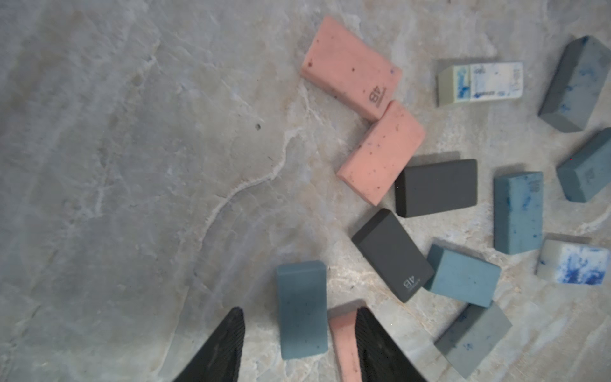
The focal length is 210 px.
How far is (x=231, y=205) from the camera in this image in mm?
104

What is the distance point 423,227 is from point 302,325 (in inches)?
3.34

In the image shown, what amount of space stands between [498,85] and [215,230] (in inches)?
6.25

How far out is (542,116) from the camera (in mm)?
130

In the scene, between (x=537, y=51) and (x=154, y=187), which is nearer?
(x=154, y=187)

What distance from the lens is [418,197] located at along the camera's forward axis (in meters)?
0.111

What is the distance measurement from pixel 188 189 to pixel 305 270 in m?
0.066

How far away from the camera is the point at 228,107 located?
9.9 cm

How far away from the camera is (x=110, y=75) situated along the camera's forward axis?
3.51 inches

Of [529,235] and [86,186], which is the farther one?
[529,235]

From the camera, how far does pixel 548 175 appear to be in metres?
0.138

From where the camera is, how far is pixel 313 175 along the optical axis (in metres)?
0.109

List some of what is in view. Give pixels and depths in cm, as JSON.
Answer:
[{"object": "pink eraser", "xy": [342, 340], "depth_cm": 11.3}, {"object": "teal eraser", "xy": [303, 330], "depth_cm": 10.8}]

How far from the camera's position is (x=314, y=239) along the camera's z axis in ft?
0.372

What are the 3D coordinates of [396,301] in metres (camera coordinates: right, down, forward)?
(0.057, 0.060, 0.127)

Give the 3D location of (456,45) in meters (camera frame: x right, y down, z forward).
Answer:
(0.084, -0.075, 0.116)

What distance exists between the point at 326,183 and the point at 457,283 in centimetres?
9.3
